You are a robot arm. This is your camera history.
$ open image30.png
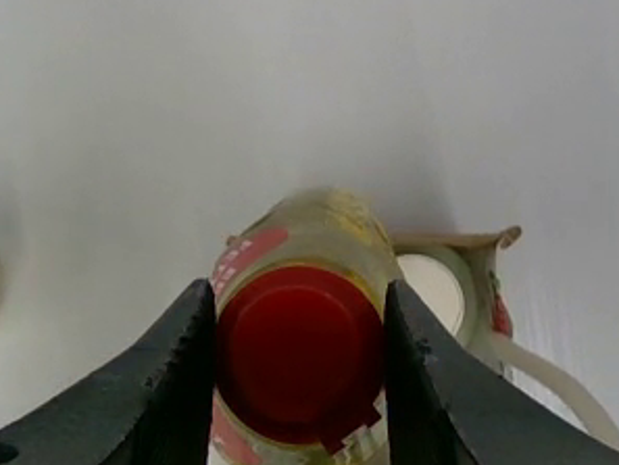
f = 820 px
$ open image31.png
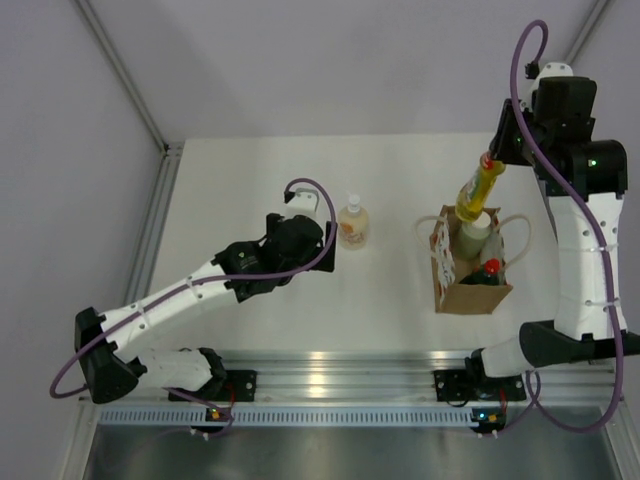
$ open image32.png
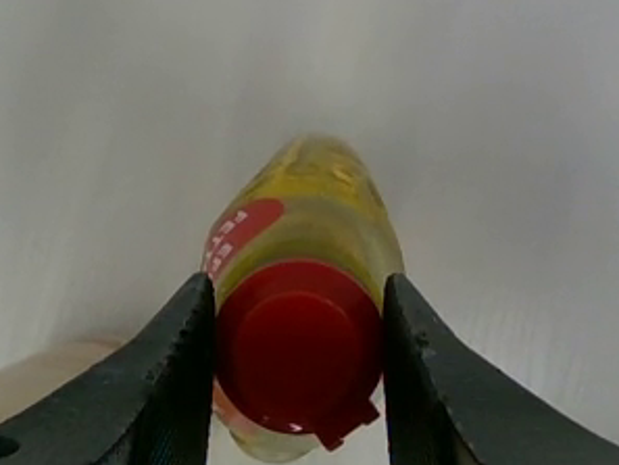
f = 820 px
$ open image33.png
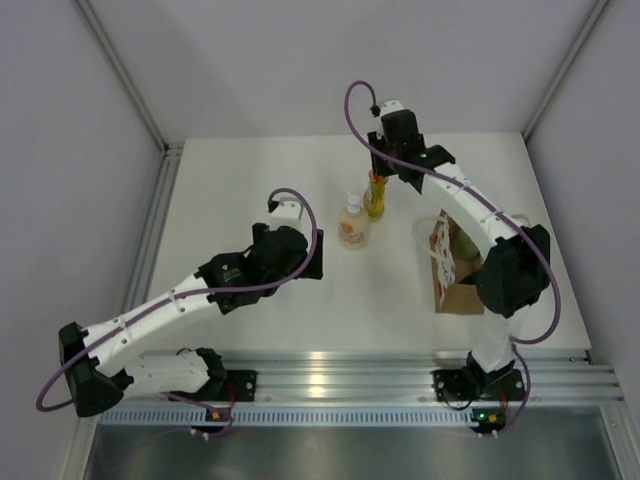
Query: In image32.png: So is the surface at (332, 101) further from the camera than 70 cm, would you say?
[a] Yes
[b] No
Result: [b]
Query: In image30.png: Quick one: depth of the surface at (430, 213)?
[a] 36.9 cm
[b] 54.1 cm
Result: [b]
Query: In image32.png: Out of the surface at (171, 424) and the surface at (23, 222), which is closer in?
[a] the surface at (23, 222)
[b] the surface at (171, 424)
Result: [b]
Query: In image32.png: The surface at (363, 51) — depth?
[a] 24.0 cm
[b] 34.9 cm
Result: [b]
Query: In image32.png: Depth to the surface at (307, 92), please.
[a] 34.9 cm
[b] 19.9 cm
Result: [a]
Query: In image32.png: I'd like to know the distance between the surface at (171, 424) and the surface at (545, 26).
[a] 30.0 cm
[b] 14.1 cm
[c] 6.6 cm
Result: [a]
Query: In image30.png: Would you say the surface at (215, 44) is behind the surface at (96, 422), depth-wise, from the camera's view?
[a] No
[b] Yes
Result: [b]
